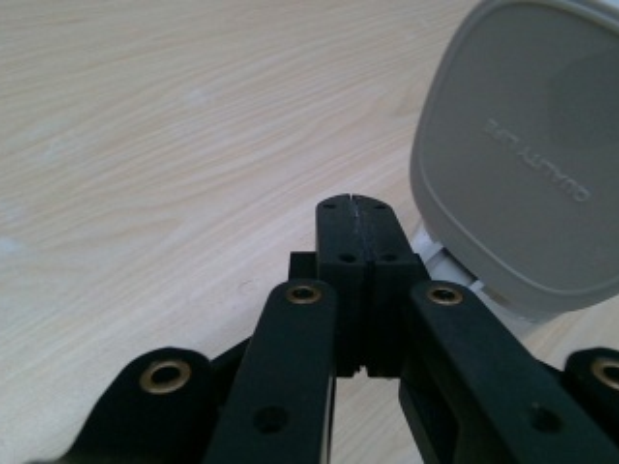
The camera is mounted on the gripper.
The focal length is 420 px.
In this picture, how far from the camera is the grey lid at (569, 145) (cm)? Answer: That's 10.2 cm.
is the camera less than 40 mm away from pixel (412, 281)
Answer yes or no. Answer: no
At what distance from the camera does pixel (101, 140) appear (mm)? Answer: Somewhere near 284 mm.
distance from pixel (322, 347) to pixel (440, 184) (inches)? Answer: roughly 3.5 in
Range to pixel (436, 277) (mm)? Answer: I'd estimate 150 mm.
